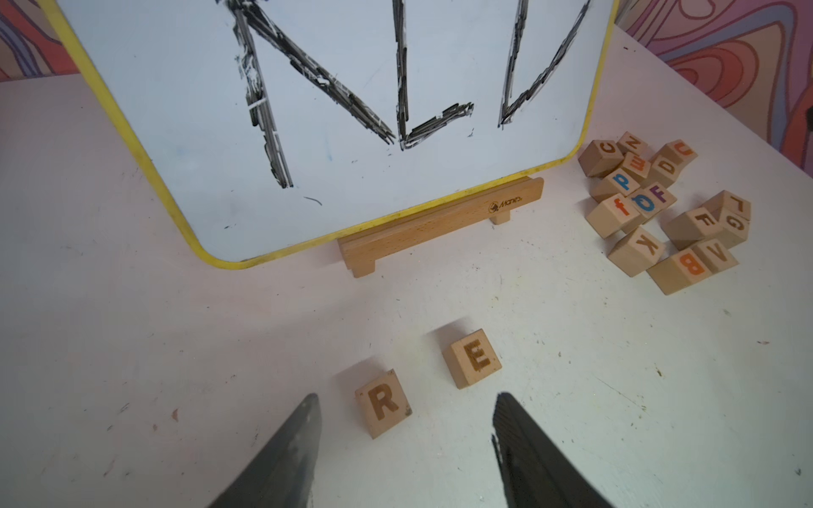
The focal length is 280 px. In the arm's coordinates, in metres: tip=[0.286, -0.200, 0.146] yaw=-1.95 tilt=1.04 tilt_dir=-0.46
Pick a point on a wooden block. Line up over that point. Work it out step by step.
Wooden block: pixel (382, 399)
Going straight down, the gripper lands at: (386, 426)
Gap right in the picture ≈ -0.003 m
Gap up in the picture ≈ 0.014 m
Picture right, in the arm's axes = (cos(yaw), sin(yaw)) = (cos(-1.95), sin(-1.95)) = (-0.370, -0.929)
Picture up, in the arm's axes = (-sin(yaw), cos(yaw)) = (0.929, -0.370)
Move = gap right · picture right + gap up · picture up = -0.003 · (-0.370, -0.929) + 0.014 · (0.929, -0.370) = (0.014, -0.002) m
New position = tip + move = (0.286, -0.200) + (0.014, -0.002) = (0.300, -0.202) m
Distance to move = √(0.014² + (-0.002)²) = 0.014 m
Already lined up (within 0.02 m)? 0.014 < 0.02, so yes
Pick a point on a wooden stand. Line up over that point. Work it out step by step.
Wooden stand: pixel (362, 247)
Going straight down, the gripper lands at: (386, 426)
Gap right in the picture ≈ -0.024 m
Gap up in the picture ≈ 0.103 m
Picture right, in the arm's axes = (cos(yaw), sin(yaw)) = (cos(-1.95), sin(-1.95)) = (-0.370, -0.929)
Picture up, in the arm's axes = (-sin(yaw), cos(yaw)) = (0.929, -0.370)
Move = gap right · picture right + gap up · picture up = -0.024 · (-0.370, -0.929) + 0.103 · (0.929, -0.370) = (0.105, -0.016) m
New position = tip + move = (0.286, -0.200) + (0.105, -0.016) = (0.391, -0.216) m
Distance to move = √(0.105² + (-0.016)²) = 0.106 m
Already lined up (within 0.02 m)? 0.106 ≥ 0.02, so no
